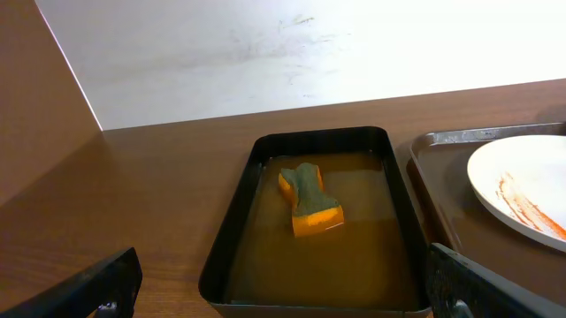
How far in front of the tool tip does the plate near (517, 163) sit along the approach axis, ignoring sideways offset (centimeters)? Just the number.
24.1
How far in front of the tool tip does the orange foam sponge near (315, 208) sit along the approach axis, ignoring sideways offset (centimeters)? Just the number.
19.0
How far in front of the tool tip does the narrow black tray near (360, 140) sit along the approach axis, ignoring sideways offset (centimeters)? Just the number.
31.9
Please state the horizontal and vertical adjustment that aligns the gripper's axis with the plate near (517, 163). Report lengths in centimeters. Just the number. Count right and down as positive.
28.7, 8.6
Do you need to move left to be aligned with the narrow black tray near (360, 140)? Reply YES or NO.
NO.
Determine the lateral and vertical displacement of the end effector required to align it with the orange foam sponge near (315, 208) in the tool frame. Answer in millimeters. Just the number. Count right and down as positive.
34, 115
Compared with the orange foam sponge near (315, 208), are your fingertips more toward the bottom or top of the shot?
Bottom.
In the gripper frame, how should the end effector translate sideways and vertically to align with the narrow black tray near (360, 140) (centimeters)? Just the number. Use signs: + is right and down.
11.1, 8.7
